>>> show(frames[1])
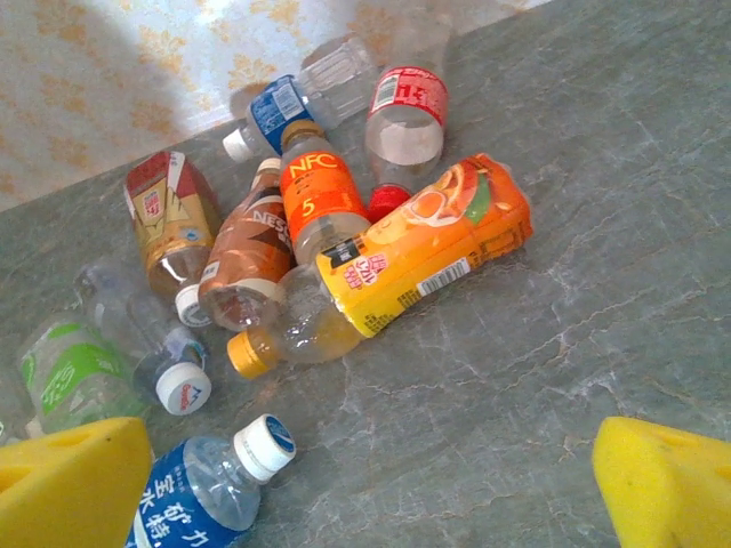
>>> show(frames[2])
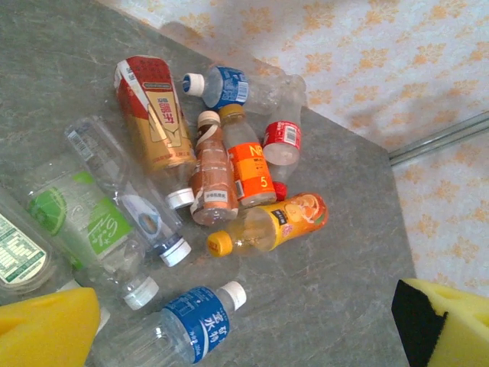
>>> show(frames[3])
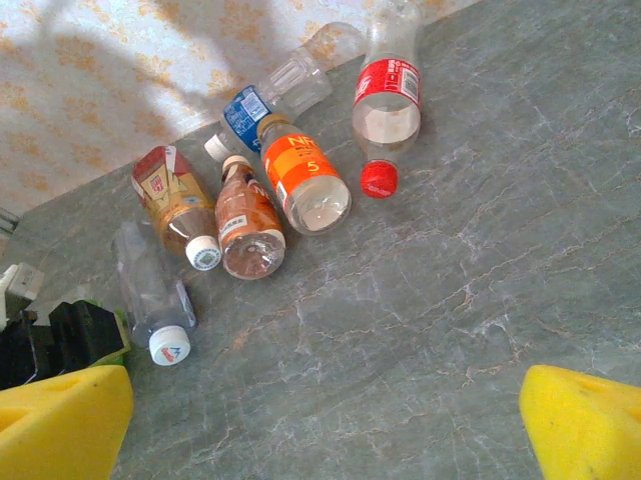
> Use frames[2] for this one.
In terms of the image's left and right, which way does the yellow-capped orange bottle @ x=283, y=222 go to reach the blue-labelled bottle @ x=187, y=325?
left
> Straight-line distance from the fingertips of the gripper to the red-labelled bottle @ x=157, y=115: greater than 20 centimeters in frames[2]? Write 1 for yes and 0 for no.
1
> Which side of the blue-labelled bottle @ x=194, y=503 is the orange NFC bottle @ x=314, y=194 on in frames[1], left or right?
right
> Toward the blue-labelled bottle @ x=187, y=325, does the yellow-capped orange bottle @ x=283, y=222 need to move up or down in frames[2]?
down
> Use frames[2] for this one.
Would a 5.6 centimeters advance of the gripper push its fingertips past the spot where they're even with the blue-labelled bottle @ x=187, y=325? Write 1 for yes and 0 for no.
0
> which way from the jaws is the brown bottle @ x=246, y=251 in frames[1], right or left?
left
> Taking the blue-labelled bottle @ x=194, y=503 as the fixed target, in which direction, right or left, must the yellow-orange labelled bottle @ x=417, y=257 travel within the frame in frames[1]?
left
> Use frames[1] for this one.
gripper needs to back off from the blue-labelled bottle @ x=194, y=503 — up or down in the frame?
up
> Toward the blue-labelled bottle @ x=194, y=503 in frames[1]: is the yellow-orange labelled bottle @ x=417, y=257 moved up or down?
down
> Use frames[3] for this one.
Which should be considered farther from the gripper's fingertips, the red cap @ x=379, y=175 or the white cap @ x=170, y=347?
the white cap
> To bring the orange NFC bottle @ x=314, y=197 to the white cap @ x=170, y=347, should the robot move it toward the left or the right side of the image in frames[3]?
left
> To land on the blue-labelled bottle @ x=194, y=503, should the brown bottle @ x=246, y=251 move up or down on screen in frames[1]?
down
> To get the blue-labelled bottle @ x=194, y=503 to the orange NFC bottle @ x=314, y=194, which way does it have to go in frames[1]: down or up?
up
